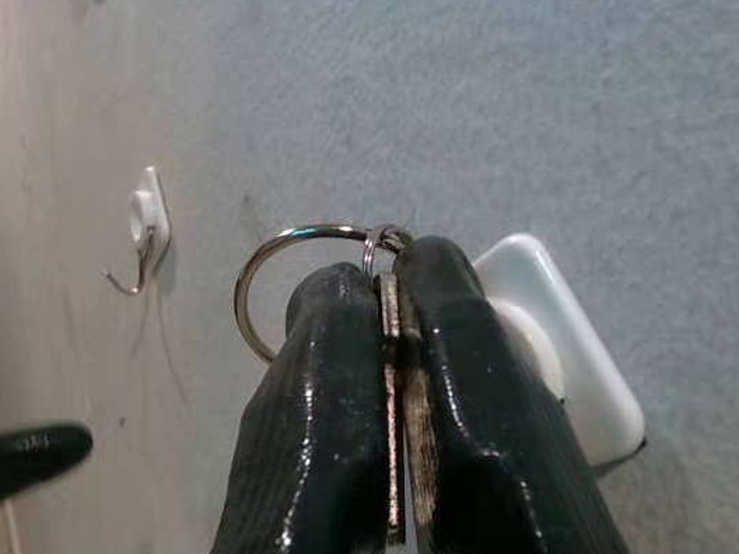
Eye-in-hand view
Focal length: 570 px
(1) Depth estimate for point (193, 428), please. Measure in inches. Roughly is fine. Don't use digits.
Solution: Ten inches.
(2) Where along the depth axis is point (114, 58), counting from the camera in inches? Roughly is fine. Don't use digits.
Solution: Twelve inches.
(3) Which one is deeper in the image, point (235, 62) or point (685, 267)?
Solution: Point (235, 62).
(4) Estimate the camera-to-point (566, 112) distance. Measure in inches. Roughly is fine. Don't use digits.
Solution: Four inches.
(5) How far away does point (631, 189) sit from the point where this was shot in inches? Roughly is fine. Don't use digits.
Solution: Three inches.
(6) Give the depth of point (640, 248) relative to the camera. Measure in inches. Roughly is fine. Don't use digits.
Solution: Three inches.
